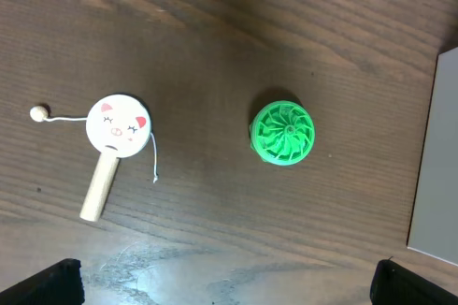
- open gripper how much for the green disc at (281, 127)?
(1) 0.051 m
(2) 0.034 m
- (1) 0.051 m
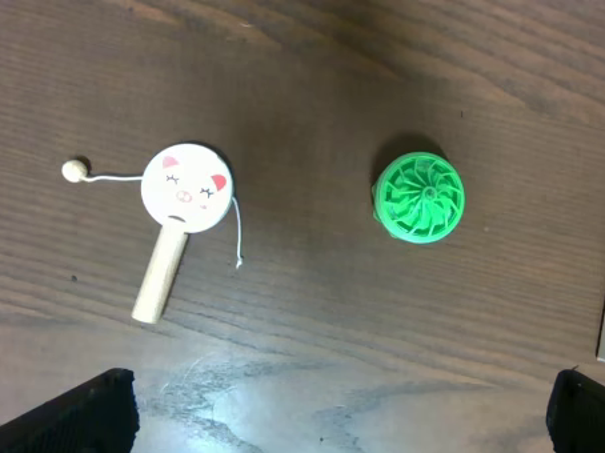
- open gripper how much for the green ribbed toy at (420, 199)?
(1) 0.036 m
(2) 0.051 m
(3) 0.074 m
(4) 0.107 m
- (2) 0.051 m
